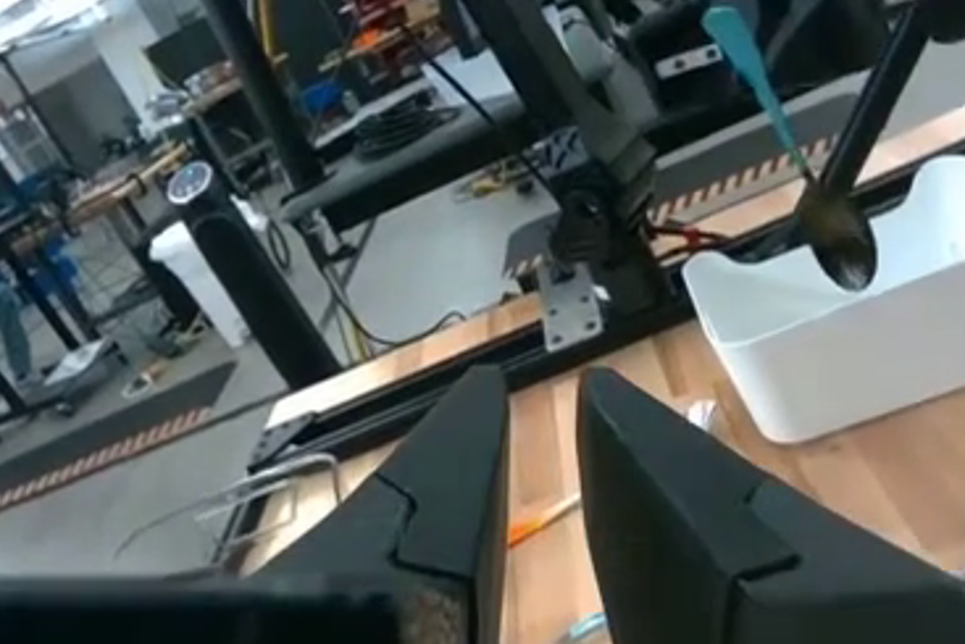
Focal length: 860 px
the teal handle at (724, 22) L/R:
right
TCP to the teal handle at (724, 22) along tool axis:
31.8 centimeters
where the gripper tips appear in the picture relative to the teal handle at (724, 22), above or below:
below
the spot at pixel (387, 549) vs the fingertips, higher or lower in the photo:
lower
